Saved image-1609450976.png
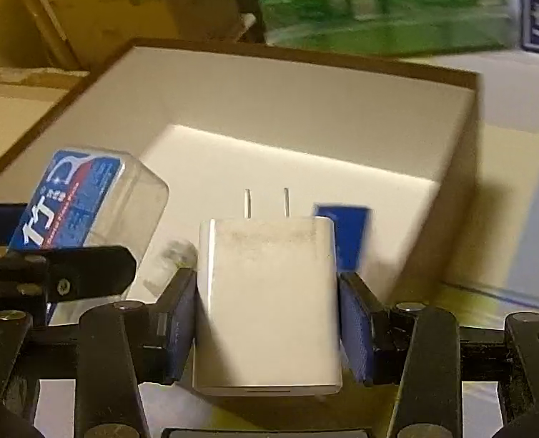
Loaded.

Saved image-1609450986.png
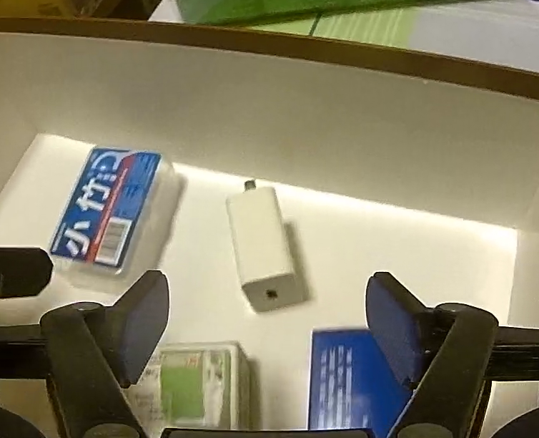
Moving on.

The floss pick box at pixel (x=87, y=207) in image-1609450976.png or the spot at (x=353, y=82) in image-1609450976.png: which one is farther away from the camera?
the spot at (x=353, y=82) in image-1609450976.png

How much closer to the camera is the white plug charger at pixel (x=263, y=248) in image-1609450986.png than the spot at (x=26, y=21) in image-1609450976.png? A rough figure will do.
1.20 m

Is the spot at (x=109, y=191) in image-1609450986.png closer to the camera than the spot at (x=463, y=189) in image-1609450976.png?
yes

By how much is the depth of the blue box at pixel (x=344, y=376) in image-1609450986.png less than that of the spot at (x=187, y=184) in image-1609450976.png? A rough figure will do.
0.32 m

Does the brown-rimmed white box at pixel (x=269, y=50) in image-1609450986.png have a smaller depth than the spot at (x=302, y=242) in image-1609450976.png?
no

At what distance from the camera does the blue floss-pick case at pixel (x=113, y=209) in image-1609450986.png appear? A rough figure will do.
0.29 m

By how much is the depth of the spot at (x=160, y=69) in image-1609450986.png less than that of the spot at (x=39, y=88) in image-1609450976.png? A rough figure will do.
1.10 m

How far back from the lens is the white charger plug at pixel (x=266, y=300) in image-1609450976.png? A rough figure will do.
0.14 m

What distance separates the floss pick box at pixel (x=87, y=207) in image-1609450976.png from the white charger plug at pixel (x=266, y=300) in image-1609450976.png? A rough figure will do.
0.10 m

